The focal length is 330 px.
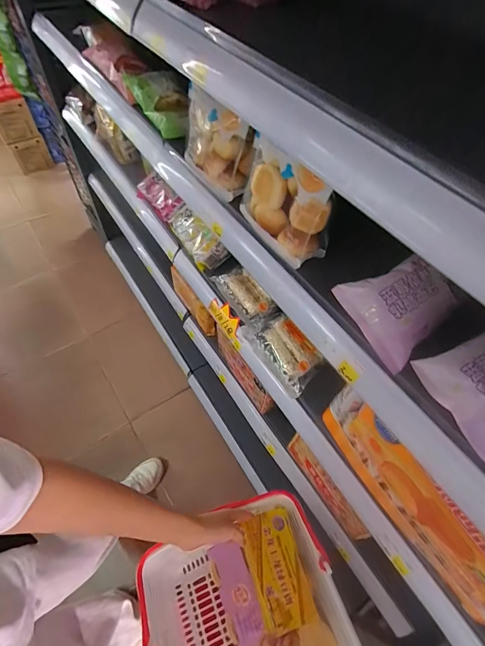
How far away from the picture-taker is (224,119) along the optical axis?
461 millimetres

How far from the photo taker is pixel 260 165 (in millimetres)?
431

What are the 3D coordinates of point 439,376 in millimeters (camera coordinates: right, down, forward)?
(195, 53, 331)

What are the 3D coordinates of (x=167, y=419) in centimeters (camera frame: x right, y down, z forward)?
(-29.1, 37.6, 129.1)

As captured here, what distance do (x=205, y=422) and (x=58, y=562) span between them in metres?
0.742

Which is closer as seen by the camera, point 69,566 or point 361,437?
point 361,437

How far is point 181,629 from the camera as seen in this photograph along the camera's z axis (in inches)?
25.48

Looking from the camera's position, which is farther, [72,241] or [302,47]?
[72,241]

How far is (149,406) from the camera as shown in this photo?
4.301ft

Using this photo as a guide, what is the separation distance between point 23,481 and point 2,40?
4.543ft

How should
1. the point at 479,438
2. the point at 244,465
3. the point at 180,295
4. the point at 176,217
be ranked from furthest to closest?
the point at 244,465, the point at 180,295, the point at 176,217, the point at 479,438

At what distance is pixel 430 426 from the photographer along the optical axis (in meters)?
0.400

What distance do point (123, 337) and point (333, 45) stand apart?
1308 millimetres

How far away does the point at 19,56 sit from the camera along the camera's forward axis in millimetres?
1044

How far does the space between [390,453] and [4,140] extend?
2.199 metres

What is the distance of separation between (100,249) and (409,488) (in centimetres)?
167.5

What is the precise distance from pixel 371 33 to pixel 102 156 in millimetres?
801

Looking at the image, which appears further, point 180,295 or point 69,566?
point 180,295

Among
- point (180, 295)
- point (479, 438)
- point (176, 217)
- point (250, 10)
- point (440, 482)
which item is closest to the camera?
point (479, 438)

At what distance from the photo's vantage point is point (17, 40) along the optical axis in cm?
101.7

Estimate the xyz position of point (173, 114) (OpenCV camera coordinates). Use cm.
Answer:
(-12.3, -37.1, 59.4)

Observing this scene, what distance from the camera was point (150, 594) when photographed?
68.1 centimetres

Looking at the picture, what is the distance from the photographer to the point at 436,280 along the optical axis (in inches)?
14.75
